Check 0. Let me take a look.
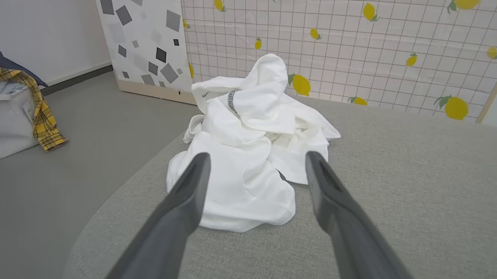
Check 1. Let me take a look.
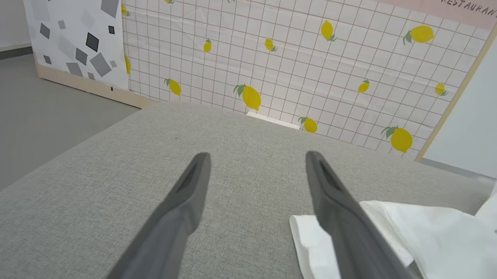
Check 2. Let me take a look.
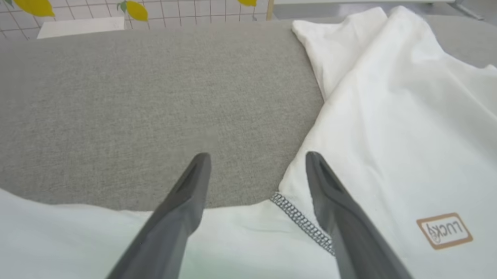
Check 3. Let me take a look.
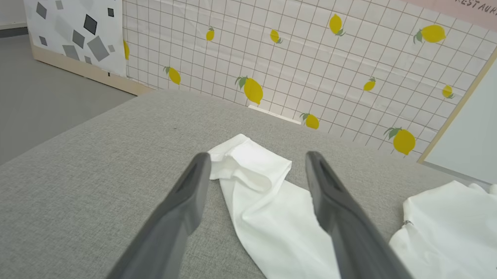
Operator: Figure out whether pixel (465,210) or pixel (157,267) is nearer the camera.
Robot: pixel (157,267)
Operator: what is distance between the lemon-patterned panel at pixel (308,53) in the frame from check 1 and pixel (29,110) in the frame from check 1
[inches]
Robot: 45.5in
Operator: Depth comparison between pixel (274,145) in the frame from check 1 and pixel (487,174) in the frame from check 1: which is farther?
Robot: pixel (487,174) in the frame from check 1
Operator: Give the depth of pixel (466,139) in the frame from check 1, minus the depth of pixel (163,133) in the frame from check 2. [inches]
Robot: 31.3in
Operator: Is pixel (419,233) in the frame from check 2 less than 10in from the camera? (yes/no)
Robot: yes
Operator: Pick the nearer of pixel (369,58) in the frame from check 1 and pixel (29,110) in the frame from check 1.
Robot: pixel (369,58) in the frame from check 1
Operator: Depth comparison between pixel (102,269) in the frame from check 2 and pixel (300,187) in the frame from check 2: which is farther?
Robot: pixel (300,187) in the frame from check 2
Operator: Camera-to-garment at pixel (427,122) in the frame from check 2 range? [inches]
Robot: 8.8in
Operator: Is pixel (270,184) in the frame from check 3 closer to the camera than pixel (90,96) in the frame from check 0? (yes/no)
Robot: yes
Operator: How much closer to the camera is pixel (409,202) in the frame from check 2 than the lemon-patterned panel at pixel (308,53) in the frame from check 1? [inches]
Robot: 26.4in
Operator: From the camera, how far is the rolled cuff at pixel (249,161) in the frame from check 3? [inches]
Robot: 9.4in
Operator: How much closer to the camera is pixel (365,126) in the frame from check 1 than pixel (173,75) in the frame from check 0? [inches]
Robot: 14.7in
